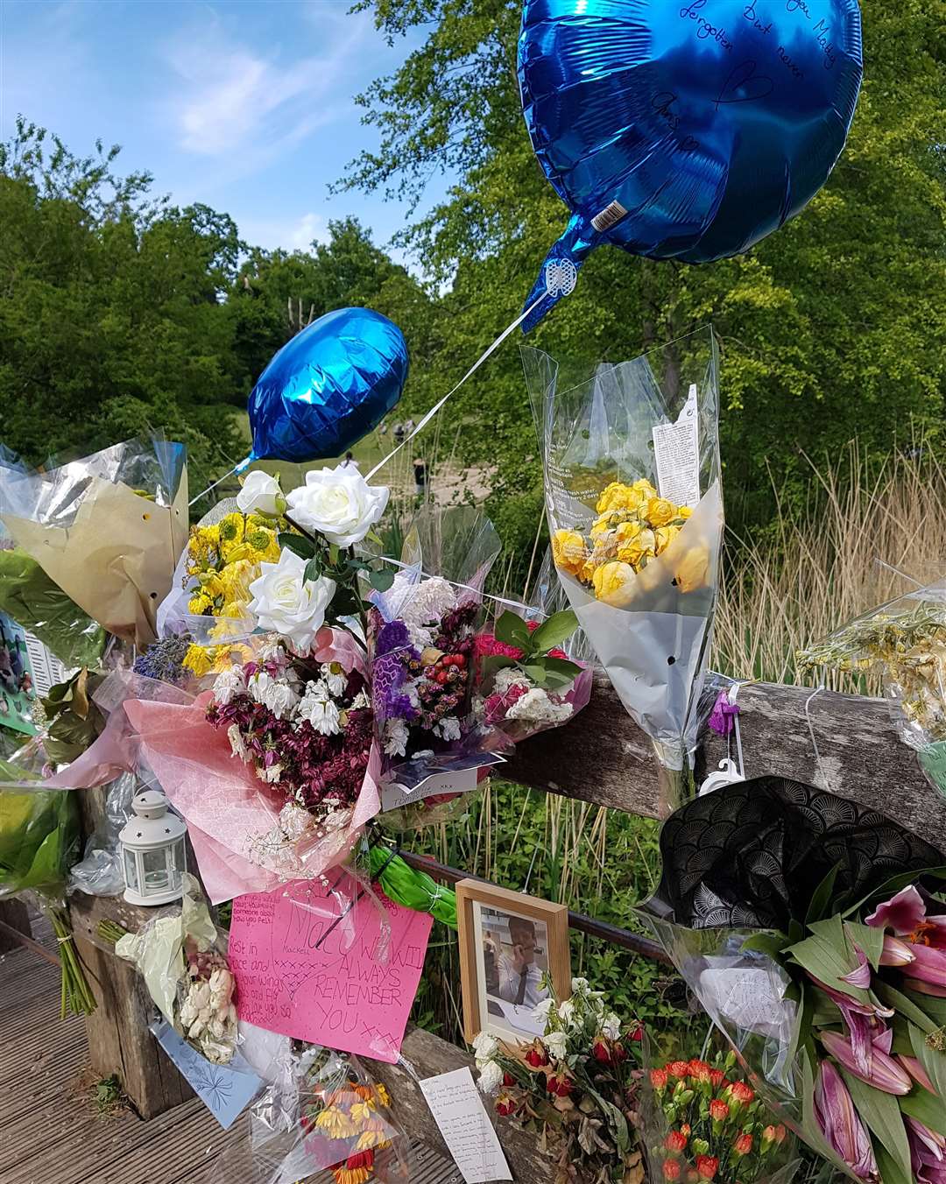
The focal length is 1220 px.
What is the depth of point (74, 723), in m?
2.04
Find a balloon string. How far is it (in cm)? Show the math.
Position in the image: (457, 386)
Endpoints: (367, 478), (545, 293)
Apparent span = √((545 - 367)² + (478 - 293)²) = 257 px
Real span ≈ 32.9 cm
Distance = focal length × real span / apparent span = 1220 × 32.9 / 257 = 156.2 cm
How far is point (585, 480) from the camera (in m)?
1.44
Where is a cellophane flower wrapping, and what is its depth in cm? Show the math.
Position in the image: (639, 524)
Endpoints: (618, 363), (672, 807)
Apparent span = √((672 - 618)² + (807 - 363)²) = 447 px
Real span ≈ 50.5 cm
Distance = focal length × real span / apparent span = 1220 × 50.5 / 447 = 137.8 cm
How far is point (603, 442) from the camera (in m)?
1.45
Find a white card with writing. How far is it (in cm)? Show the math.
Position in the image: (680, 454)
Endpoints: (676, 504), (692, 383)
Apparent span = √((692 - 676)² + (504 - 383)²) = 122 px
Real span ≈ 13.9 cm
Distance = focal length × real span / apparent span = 1220 × 13.9 / 122 = 139.0 cm
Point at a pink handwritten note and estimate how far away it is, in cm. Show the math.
Position in the image: (327, 965)
Endpoints: (229, 929), (412, 996)
Apparent span = √((412 - 229)² + (996 - 929)²) = 195 px
Real span ≈ 29.0 cm
Distance = focal length × real span / apparent span = 1220 × 29.0 / 195 = 181.4 cm
